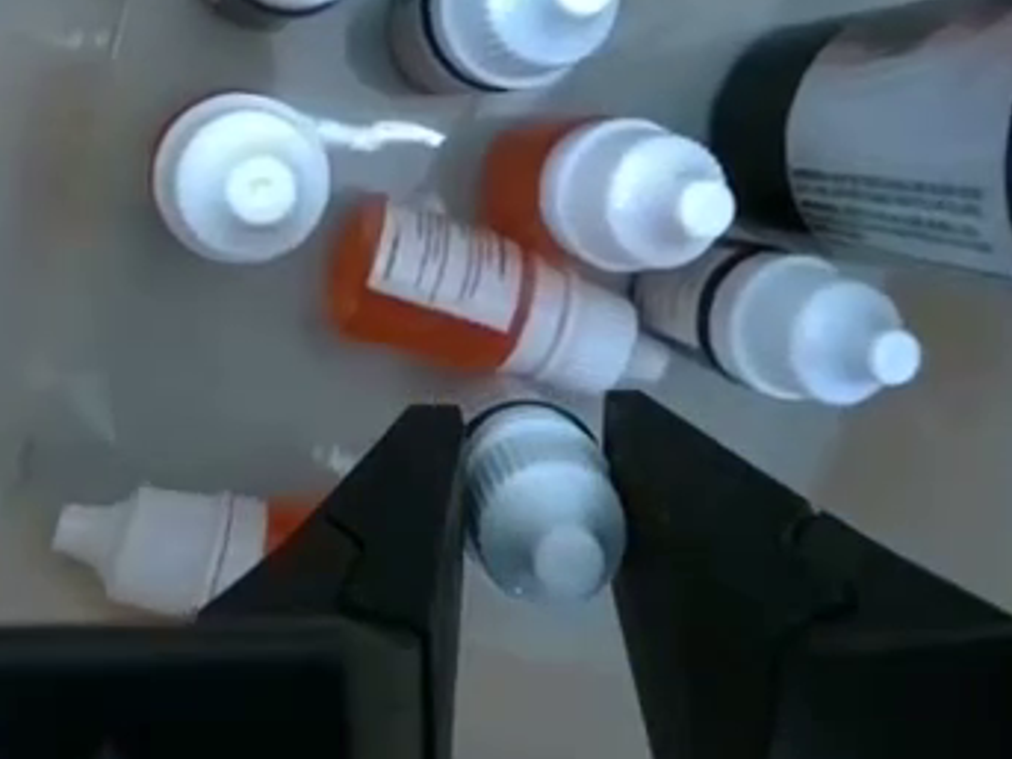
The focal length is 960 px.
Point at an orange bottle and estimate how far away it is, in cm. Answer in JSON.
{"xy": [449, 290], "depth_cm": 12.4}
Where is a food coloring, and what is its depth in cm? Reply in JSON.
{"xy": [508, 290], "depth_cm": 12.6}
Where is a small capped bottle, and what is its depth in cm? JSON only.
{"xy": [541, 506], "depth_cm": 8.5}
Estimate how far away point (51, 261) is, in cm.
12.4
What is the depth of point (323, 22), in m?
0.13
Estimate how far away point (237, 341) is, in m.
0.13
